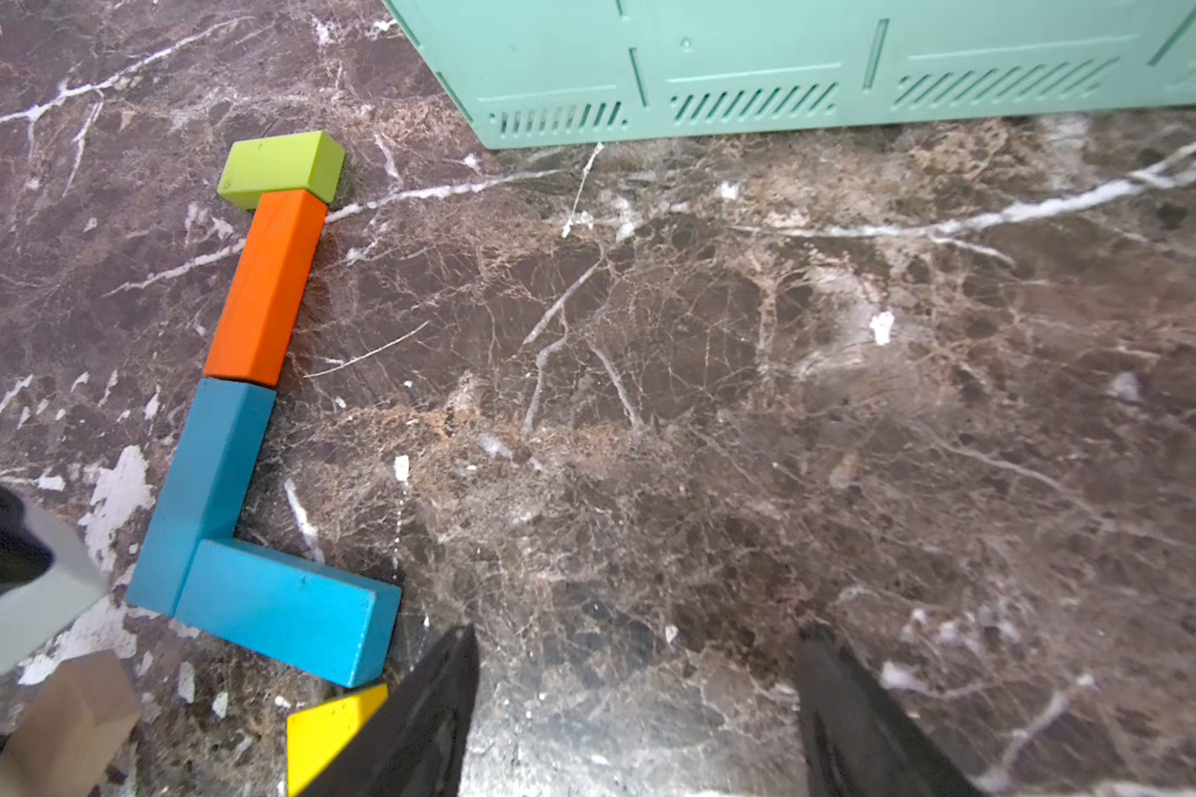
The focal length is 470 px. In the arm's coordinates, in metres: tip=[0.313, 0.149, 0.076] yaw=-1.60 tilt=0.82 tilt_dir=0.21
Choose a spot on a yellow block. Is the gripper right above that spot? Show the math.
Yellow block: at (323, 726)
Going straight down, the gripper lands at: (683, 617)
Gap right in the image ~ -0.121 m
Gap up in the image ~ -0.035 m
Image right, in the arm's axes = (cos(yaw), sin(yaw)) = (cos(-1.60), sin(-1.60)) = (-0.029, -1.000)
Image up, in the arm's axes = (-sin(yaw), cos(yaw)) = (1.000, -0.029)
Move = gap right * image right + gap up * image up = -0.121 * (-0.029, -1.000) + (-0.035) * (1.000, -0.029) = (-0.031, 0.122) m
Goal = tip + move = (0.313, 0.149) + (-0.031, 0.122) = (0.282, 0.271) m
Distance to move = sqrt((-0.031)**2 + 0.122**2) = 0.126 m
Lined up (within 0.02 m)? 0.126 >= 0.02, so no
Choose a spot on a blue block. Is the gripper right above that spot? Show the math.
Blue block: at (304, 613)
Going straight down, the gripper lands at: (683, 617)
Gap right in the image ~ -0.137 m
Gap up in the image ~ -0.003 m
Image right, in the arm's axes = (cos(yaw), sin(yaw)) = (cos(-1.60), sin(-1.60)) = (-0.029, -1.000)
Image up, in the arm's axes = (-sin(yaw), cos(yaw)) = (1.000, -0.029)
Move = gap right * image right + gap up * image up = -0.137 * (-0.029, -1.000) + (-0.003) * (1.000, -0.029) = (0.001, 0.137) m
Goal = tip + move = (0.313, 0.149) + (0.001, 0.137) = (0.314, 0.286) m
Distance to move = sqrt(0.001**2 + 0.137**2) = 0.137 m
Lined up (within 0.02 m)? 0.137 >= 0.02, so no
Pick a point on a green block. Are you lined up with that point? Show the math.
Green block: at (299, 161)
Going straight down, the gripper lands at: (683, 617)
Gap right in the image ~ -0.183 m
Gap up in the image ~ 0.188 m
Image right, in the arm's axes = (cos(yaw), sin(yaw)) = (cos(-1.60), sin(-1.60)) = (-0.029, -1.000)
Image up, in the arm's axes = (-sin(yaw), cos(yaw)) = (1.000, -0.029)
Move = gap right * image right + gap up * image up = -0.183 * (-0.029, -1.000) + 0.188 * (1.000, -0.029) = (0.193, 0.178) m
Goal = tip + move = (0.313, 0.149) + (0.193, 0.178) = (0.506, 0.327) m
Distance to move = sqrt(0.193**2 + 0.178**2) = 0.263 m
Lined up (within 0.02 m)? 0.263 >= 0.02, so no
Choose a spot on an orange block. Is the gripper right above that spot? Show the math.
Orange block: at (257, 318)
Going straight down, the gripper lands at: (683, 617)
Gap right in the image ~ -0.188 m
Gap up in the image ~ 0.111 m
Image right, in the arm's axes = (cos(yaw), sin(yaw)) = (cos(-1.60), sin(-1.60)) = (-0.029, -1.000)
Image up, in the arm's axes = (-sin(yaw), cos(yaw)) = (1.000, -0.029)
Move = gap right * image right + gap up * image up = -0.188 * (-0.029, -1.000) + 0.111 * (1.000, -0.029) = (0.116, 0.185) m
Goal = tip + move = (0.313, 0.149) + (0.116, 0.185) = (0.429, 0.334) m
Distance to move = sqrt(0.116**2 + 0.185**2) = 0.218 m
Lined up (within 0.02 m)? 0.218 >= 0.02, so no
